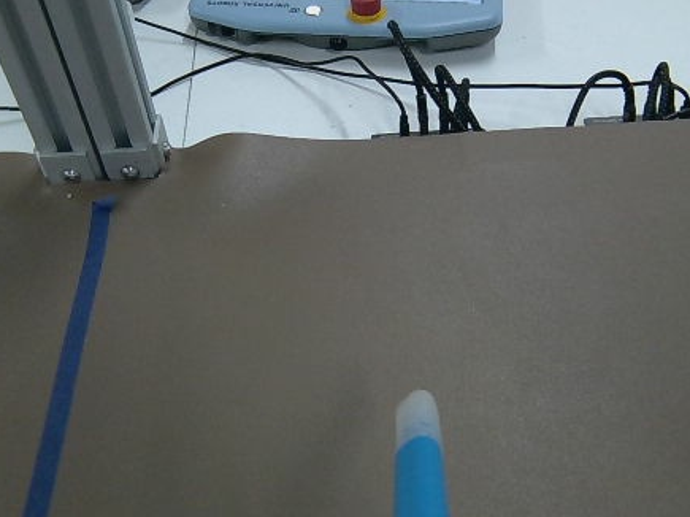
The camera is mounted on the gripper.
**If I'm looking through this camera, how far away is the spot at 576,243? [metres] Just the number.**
0.391

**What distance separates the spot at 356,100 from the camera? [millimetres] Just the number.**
643

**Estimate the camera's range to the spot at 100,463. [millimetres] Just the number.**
318

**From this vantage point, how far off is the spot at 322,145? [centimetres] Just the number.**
44.4

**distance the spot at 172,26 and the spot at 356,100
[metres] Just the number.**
0.221

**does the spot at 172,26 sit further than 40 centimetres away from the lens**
Yes.

